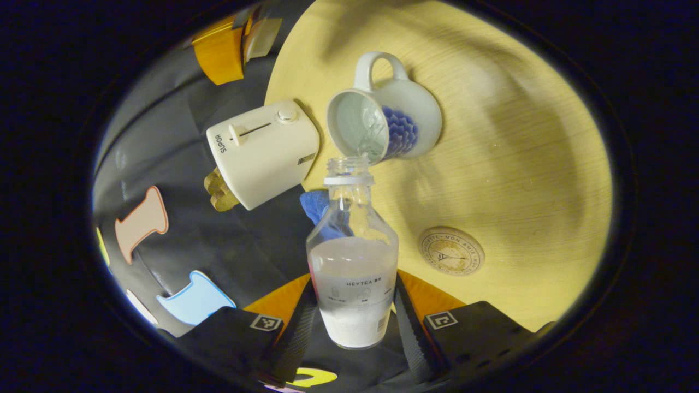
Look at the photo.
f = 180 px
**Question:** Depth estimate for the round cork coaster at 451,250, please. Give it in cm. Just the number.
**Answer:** 20.3

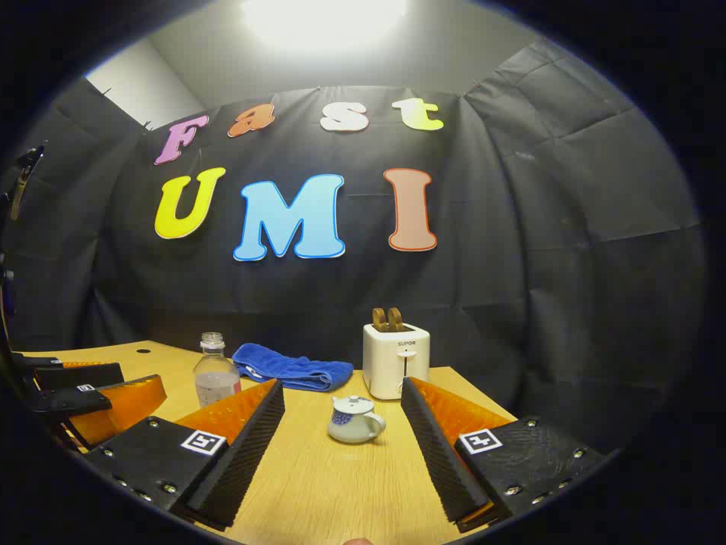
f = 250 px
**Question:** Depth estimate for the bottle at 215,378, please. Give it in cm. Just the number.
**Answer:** 21.0

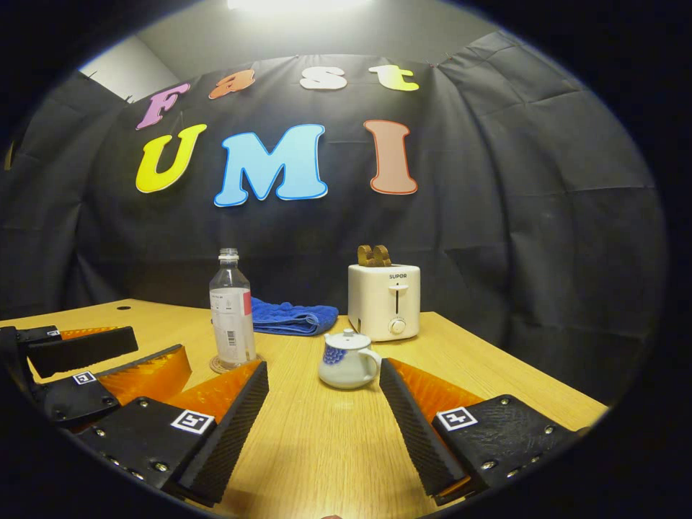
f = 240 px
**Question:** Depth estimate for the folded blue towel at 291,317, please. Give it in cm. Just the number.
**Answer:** 49.2

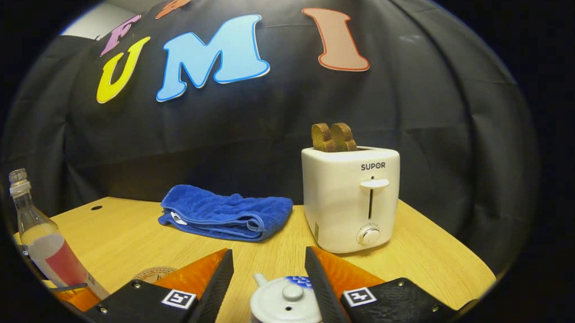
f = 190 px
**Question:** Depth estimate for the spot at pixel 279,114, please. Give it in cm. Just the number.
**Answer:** 43.0

